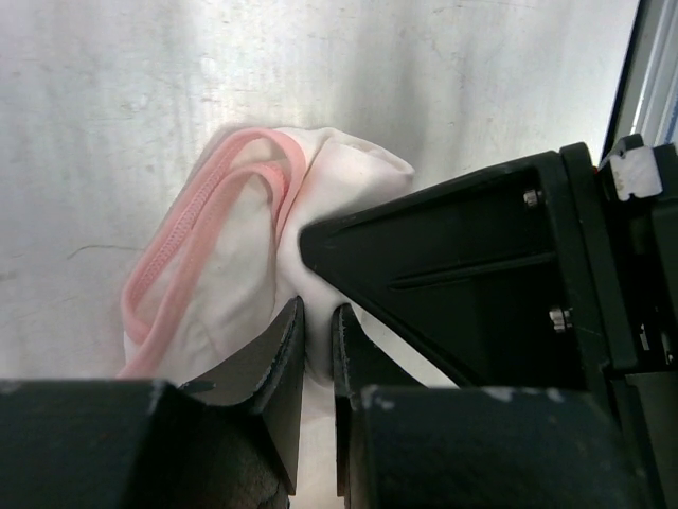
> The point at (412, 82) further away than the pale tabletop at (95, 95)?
Yes.
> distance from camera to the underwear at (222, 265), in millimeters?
141 mm.
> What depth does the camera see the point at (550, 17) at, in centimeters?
20.2 cm.
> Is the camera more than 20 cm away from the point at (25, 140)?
No.
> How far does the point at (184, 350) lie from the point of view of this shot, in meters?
0.143 m.
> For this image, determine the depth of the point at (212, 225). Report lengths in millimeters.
134 mm.
